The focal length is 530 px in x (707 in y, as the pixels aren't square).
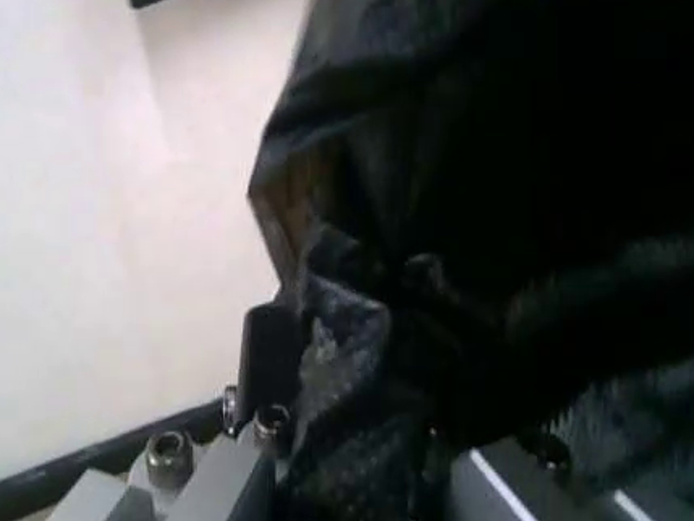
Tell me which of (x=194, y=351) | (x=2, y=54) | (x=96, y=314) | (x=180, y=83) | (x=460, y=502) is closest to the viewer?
(x=460, y=502)

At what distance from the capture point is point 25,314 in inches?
17.40

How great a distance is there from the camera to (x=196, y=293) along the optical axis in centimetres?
51.0

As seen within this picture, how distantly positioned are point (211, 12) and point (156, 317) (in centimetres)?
23.3

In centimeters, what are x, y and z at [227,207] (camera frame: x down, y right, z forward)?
(-3.7, -11.2, 47.7)

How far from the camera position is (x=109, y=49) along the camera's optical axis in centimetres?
37.0

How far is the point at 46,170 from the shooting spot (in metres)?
0.39

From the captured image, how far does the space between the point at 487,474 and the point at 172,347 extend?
19.59 inches

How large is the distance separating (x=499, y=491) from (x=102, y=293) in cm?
46.2

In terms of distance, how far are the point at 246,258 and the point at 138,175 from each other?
0.420 ft

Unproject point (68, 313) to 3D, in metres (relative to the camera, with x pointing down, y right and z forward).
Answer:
(0.036, -0.261, 0.460)

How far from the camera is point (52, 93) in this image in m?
0.37

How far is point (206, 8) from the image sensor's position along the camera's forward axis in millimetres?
388

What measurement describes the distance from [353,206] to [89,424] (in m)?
0.54

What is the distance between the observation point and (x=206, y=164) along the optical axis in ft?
1.47

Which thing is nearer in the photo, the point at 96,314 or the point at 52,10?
the point at 52,10

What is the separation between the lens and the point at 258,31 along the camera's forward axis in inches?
16.24

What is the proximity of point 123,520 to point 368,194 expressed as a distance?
0.06 m

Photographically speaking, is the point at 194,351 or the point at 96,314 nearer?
the point at 96,314

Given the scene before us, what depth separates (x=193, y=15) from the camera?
0.39 m

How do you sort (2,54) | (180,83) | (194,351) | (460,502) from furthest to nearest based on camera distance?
(194,351) → (180,83) → (2,54) → (460,502)

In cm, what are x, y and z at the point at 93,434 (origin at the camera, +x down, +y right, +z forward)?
(14.5, -28.4, 54.7)

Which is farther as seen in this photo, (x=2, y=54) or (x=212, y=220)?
(x=212, y=220)
